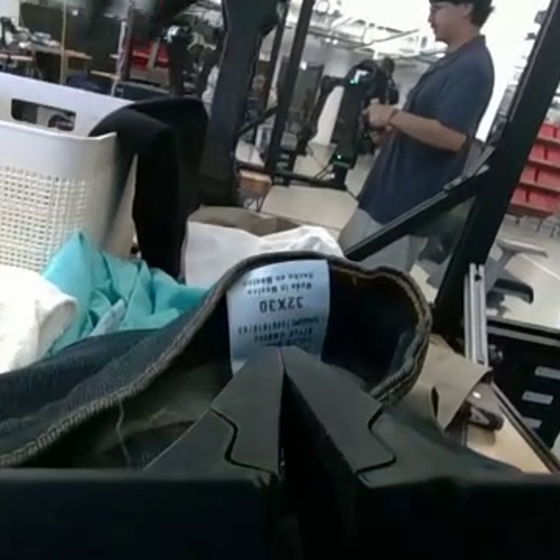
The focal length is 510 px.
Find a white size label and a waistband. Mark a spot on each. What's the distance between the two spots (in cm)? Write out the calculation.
White size label: pixel (282, 313), depth ≈ 15.1 cm
Waistband: pixel (402, 319), depth ≈ 16.0 cm
Gap in the image plane ≈ 3.9 cm
Depth gap = 16.0 − 15.1 = 0.9 cm
Total distance = √(gap in the image plane² + depth gap²) = √(3.9² + 0.9²) = 4.0 cm
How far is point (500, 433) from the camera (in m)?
0.51
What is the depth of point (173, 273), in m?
0.41
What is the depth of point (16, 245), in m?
0.29
